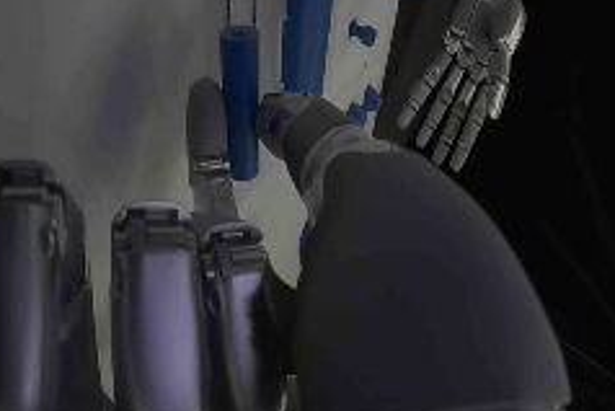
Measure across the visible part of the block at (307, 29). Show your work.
Real size ≈ 2.4 cm
Edge pixels: (282, 26), (329, 32)
Size in the image = √((329 - 282)² + (32 - 26)²) = 47 px
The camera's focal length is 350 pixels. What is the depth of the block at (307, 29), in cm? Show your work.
Depth = focal length × real size / size in the image = 350 × 2.4 / 47 = 17.9 cm
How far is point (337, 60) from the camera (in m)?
0.269
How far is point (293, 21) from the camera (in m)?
0.170
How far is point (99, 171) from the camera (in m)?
0.130
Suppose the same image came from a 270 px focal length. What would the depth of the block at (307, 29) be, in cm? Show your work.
Depth = focal length × real size / size in the image = 270 × 2.4 / 47 = 13.8 cm
